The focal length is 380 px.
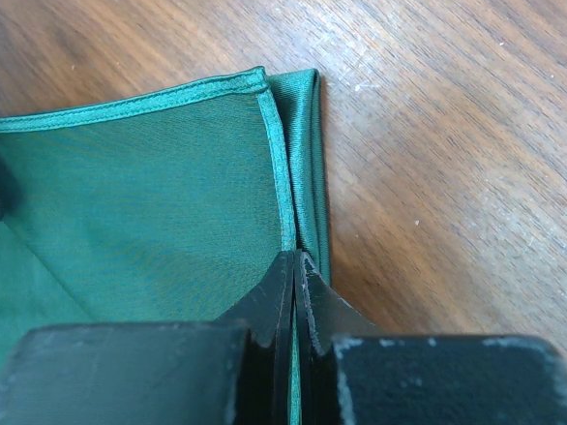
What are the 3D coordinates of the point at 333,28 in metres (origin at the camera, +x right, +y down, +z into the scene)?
(0.020, -0.073, 0.151)

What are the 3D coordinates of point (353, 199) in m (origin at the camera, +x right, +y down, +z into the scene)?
(0.029, -0.005, 0.157)

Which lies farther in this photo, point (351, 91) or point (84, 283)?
point (84, 283)

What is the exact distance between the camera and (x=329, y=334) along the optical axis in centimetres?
7.2

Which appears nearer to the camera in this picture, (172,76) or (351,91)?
(351,91)

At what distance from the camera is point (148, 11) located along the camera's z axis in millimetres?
179

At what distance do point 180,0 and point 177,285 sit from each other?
13.5 cm

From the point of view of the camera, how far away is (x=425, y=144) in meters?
0.144

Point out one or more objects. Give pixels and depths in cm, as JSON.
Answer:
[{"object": "cloth", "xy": [126, 199], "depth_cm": 19.8}]

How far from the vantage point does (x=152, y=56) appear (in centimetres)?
18.1

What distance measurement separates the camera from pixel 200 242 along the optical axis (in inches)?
7.36

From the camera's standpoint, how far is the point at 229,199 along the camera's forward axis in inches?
6.95

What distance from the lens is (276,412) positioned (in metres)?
0.064

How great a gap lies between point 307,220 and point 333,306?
6.9cm

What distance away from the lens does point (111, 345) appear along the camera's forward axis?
3.3 centimetres

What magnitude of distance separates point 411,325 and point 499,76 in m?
0.101

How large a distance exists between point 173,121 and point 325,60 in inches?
2.90
